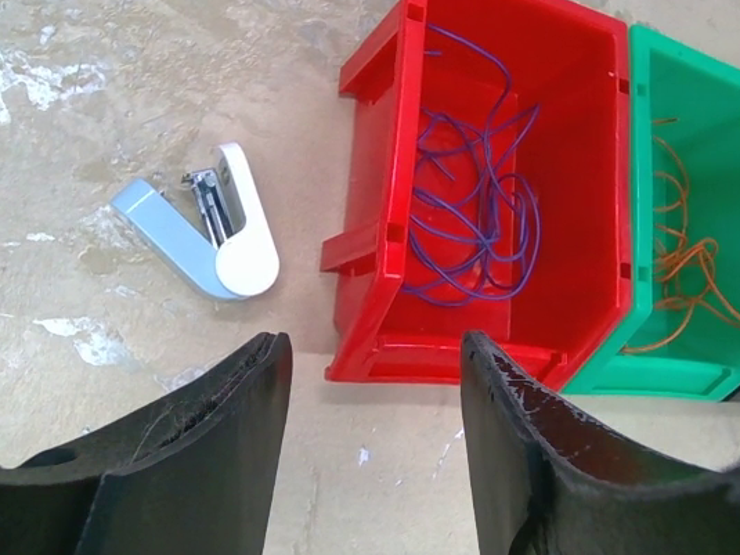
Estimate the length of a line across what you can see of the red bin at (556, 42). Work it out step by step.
Actual span ≈ 13.1 cm
Edges: (352, 158), (629, 168)
Span in the image = √((629 − 352)² + (168 − 158)²) = 277 px
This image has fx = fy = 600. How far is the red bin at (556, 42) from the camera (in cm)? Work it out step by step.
Depth = focal length × actual span ÷ span in the image = 600 × 13.1 ÷ 277 = 28.4 cm
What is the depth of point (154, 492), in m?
0.066
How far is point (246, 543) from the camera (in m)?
0.106
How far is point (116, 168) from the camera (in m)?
0.251
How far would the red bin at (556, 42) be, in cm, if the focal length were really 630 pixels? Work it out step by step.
Depth = focal length × actual span ÷ span in the image = 630 × 13.1 ÷ 277 = 29.8 cm
